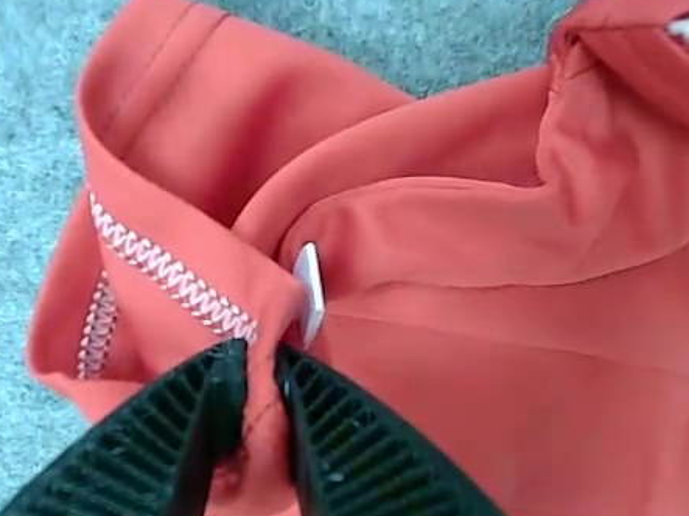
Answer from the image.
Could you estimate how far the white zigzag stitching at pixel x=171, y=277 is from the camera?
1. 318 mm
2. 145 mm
2. 145 mm
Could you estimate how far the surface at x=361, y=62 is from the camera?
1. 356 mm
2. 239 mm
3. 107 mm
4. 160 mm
4. 160 mm
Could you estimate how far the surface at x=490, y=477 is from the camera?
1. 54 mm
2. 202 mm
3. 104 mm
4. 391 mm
2. 202 mm
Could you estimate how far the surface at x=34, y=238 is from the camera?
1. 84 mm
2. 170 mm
2. 170 mm
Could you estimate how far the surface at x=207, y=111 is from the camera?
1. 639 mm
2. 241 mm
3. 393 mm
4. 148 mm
4. 148 mm
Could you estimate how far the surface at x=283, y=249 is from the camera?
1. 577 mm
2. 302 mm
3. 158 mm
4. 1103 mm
3. 158 mm
